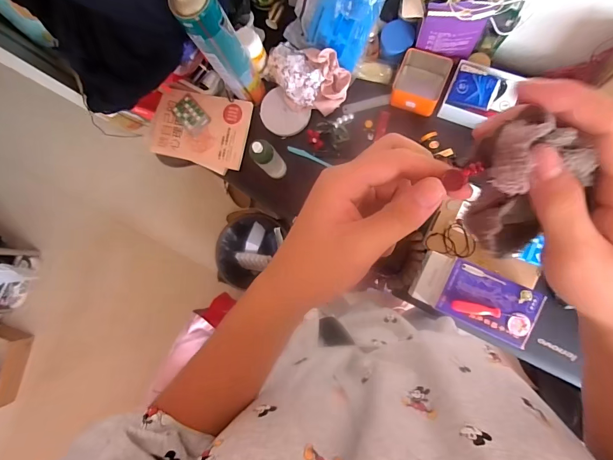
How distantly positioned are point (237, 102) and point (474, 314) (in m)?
0.609

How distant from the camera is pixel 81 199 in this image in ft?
6.046

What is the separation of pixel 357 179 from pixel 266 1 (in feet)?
2.458

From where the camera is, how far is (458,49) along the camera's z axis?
0.675 meters

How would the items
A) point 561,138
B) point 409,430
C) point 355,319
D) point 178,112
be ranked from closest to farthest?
point 561,138 < point 409,430 < point 355,319 < point 178,112

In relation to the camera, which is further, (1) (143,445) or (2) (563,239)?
(1) (143,445)

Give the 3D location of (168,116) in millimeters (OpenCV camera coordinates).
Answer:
(-306, -252, 806)

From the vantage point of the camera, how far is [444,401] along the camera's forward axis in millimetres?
287

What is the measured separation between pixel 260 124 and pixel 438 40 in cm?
38.0

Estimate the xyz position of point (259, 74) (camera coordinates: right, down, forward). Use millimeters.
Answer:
(-99, -330, 770)

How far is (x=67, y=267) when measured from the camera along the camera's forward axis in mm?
1788

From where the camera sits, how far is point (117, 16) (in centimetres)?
59.8

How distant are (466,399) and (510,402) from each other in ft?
0.118

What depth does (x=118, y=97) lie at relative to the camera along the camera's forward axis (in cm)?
70.0

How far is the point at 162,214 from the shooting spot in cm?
204.1

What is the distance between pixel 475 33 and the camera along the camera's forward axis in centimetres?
63.1

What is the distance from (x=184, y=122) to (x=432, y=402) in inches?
28.69

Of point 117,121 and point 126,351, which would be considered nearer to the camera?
point 117,121

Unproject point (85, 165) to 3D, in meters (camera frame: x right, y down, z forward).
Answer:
(-1.112, -0.324, 1.830)

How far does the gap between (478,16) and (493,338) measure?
0.502 m

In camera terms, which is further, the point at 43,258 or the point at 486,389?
the point at 43,258

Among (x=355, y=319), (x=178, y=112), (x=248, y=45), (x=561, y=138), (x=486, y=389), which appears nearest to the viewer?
(x=561, y=138)

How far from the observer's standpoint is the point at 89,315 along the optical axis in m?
1.894
